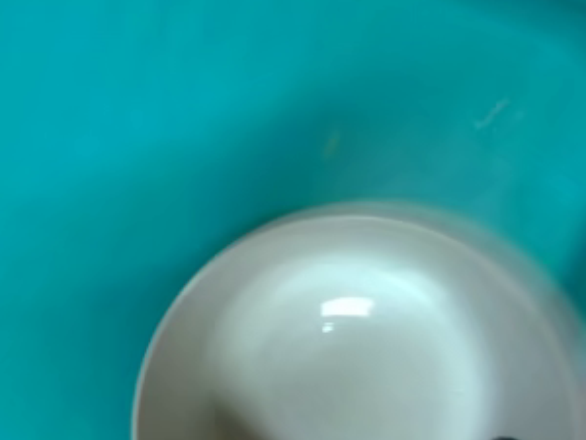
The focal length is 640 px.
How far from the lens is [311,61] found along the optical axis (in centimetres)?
21.7

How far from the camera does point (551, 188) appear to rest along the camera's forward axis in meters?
0.22

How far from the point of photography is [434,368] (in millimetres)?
214

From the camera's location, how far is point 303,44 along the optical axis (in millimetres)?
217

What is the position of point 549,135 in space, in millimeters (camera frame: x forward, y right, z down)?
(218, 82, -27)

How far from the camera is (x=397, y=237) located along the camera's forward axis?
0.19 metres

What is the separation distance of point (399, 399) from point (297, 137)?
0.09 metres

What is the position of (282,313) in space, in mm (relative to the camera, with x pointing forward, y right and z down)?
(213, -4, 31)

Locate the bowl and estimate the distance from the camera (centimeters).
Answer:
[358,401], 21.4 centimeters

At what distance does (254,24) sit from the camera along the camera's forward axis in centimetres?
21.7

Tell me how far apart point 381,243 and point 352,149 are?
3.8cm

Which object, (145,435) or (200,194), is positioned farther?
(200,194)

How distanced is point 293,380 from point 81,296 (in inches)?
3.12

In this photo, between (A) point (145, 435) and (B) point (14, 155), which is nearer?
(A) point (145, 435)

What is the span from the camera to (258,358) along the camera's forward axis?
0.21 metres

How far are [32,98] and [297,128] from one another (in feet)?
0.31

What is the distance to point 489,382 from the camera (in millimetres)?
210
